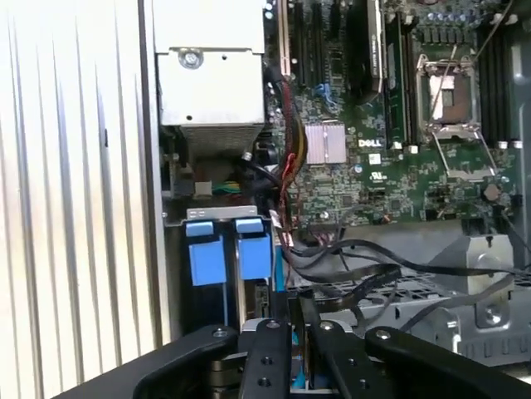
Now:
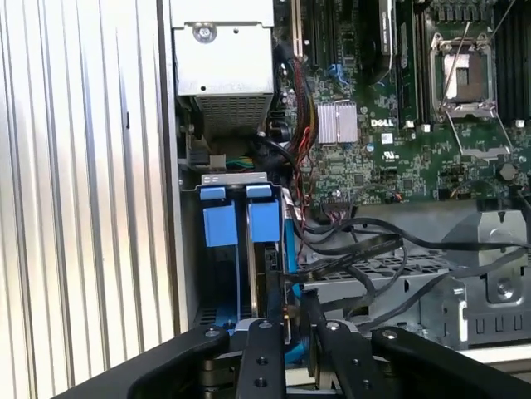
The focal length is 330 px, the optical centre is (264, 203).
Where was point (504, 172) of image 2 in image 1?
[487, 192]
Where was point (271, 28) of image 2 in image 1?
[262, 54]
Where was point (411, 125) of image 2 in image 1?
[399, 146]
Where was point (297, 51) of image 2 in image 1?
[284, 71]
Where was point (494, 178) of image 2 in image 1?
[478, 198]
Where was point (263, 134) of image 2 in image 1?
[249, 155]
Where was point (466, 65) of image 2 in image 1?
[451, 86]
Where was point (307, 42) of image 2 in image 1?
[294, 61]
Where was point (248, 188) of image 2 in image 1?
[238, 223]
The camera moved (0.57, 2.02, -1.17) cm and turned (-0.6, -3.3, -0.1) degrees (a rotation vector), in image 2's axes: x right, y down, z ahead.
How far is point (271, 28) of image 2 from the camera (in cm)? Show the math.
Match in image 1: (262, 54)
Lens distortion: small
Corrected for the turn = (262, 54) rotated by (0.6, 3.3, 0.1) degrees = (281, 50)
Shift in y = 50 - 28 = 22 px
Pixels from centre = 50 - 203 = -153 px
Depth = (focal length × move down - pixels from centre × move ahead) / shift = (330 × 2.02 - (-153) × (-1.17)) / 22 = (666.6 - 179.01) / 22 = 487.59 / 22 = 22.2 cm
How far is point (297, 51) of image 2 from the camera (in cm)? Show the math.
Match in image 1: (284, 71)
Lens distortion: small
Corrected for the turn = (284, 71) rotated by (0.6, 3.3, 0.1) degrees = (304, 66)
Shift in y = 66 - 51 = 15 px
Pixels from centre = 66 - 203 = -137 px
Depth = (focal length × move down - pixels from centre × move ahead) / shift = (330 × 2.02 - (-137) × (-1.17)) / 15 = (666.6 - 160.29) / 15 = 506.31 / 15 = 33.8 cm
